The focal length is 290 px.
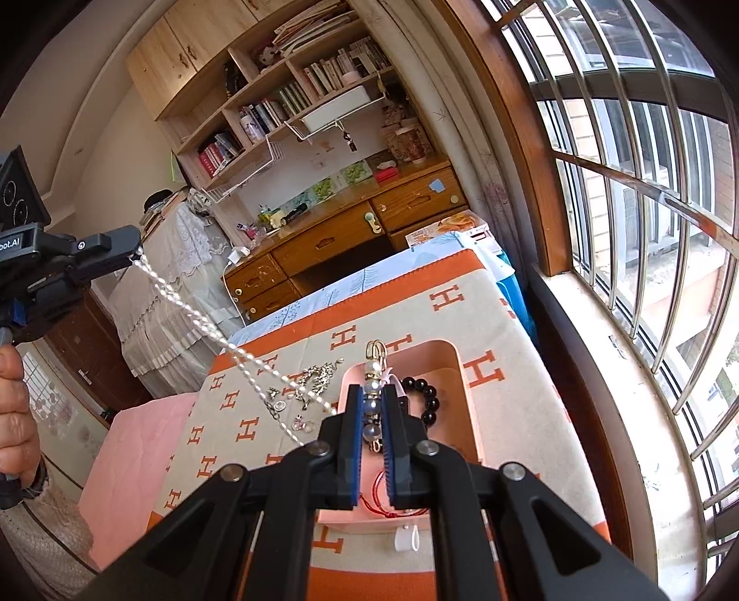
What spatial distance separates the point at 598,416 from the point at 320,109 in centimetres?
149.8

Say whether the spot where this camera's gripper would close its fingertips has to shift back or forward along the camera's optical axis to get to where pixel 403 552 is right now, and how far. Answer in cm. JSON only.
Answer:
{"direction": "forward", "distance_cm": 4.1}

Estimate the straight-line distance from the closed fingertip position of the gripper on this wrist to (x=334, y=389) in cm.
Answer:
25.4

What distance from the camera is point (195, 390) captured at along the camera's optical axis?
1.657 meters

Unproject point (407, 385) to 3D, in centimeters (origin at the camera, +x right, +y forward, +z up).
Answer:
(4.0, 29.9, -7.2)

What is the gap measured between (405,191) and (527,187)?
0.446 meters

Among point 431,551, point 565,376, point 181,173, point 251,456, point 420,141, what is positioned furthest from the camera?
point 181,173

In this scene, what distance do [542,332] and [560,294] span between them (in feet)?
0.793

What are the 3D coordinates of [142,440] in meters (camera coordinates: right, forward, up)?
(-1.012, 0.858, -0.539)

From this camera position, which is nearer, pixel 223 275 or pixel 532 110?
pixel 532 110

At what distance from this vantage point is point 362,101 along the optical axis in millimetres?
933

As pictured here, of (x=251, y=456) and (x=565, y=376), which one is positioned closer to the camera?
(x=251, y=456)

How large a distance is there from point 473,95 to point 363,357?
87.2 centimetres

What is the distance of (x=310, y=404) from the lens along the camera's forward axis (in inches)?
14.63

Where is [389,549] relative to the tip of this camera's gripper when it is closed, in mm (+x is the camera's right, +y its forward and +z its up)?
(15, 48, -156)

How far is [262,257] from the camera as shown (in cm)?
118.9

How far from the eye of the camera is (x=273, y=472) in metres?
0.070

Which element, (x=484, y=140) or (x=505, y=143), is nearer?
(x=505, y=143)

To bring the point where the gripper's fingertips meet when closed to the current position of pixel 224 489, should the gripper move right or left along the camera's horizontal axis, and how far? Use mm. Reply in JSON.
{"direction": "left", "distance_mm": 39}

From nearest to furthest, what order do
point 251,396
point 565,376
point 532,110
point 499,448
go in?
point 499,448 < point 251,396 < point 532,110 < point 565,376

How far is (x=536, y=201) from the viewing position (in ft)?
2.167

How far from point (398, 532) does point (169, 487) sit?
0.471 metres

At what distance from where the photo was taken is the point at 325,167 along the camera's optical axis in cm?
140.7

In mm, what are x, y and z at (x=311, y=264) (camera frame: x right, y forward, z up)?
(-252, 1193, 234)

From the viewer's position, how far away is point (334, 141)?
1.310 m

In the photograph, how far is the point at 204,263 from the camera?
4.325ft

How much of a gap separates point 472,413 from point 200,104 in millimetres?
2023
